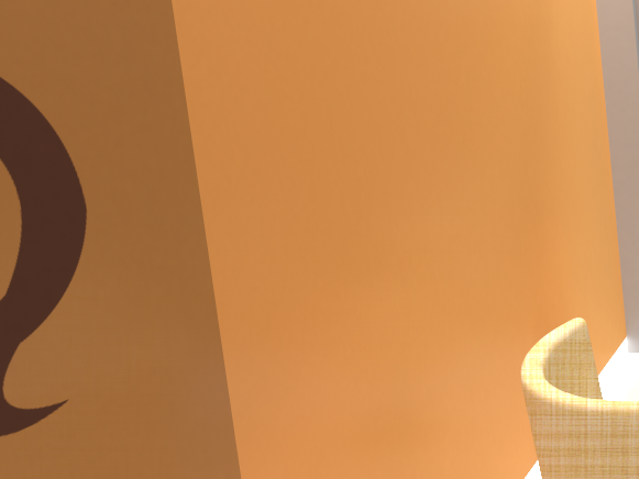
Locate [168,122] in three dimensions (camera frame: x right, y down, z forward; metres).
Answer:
(-0.28, -0.22, 1.88)

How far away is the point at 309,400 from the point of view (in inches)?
90.0

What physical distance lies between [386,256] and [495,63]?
131 centimetres

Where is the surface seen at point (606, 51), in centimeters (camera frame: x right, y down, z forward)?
(162, -106, 539)

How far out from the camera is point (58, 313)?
1.60 m

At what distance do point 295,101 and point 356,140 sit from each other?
0.32 metres

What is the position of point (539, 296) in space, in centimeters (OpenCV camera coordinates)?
(92, 24, 403)

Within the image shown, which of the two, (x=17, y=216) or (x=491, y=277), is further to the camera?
(x=491, y=277)

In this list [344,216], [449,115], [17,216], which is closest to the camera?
[17,216]

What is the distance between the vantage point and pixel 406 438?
9.03 ft

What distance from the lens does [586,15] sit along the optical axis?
16.9ft

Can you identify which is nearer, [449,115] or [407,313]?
[407,313]

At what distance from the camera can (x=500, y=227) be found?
3.63 meters

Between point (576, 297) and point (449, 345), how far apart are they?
1716 mm

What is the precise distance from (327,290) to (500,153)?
1521 millimetres

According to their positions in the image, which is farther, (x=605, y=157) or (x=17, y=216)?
(x=605, y=157)

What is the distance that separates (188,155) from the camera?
1.93m

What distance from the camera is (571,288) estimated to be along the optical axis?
14.8ft

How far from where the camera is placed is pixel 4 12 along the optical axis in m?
1.54

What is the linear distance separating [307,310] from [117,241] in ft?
2.22

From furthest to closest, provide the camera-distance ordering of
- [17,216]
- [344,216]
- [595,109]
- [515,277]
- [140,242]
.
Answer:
[595,109]
[515,277]
[344,216]
[140,242]
[17,216]

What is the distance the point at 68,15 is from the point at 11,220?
372 mm

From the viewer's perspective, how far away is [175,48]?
6.27 ft
